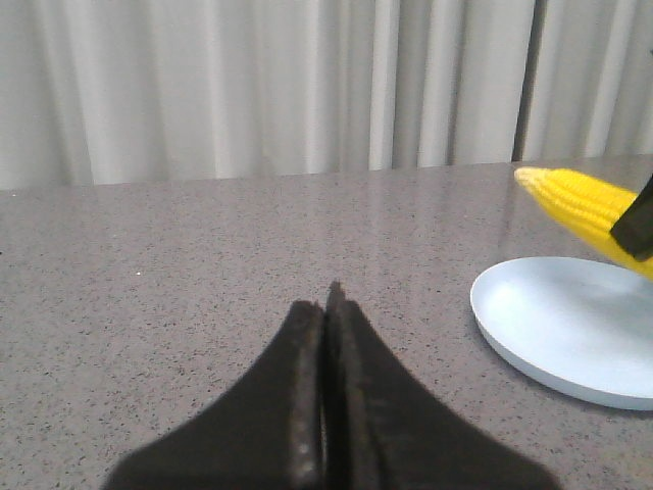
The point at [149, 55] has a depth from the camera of twenty-seven inches.
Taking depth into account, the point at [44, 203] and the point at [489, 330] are twenty-three inches apart.
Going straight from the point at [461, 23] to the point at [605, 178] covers twelve inches.
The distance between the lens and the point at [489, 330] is fifteen inches.
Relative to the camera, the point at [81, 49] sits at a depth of twenty-six inches.
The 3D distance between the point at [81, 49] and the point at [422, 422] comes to twenty-eight inches.
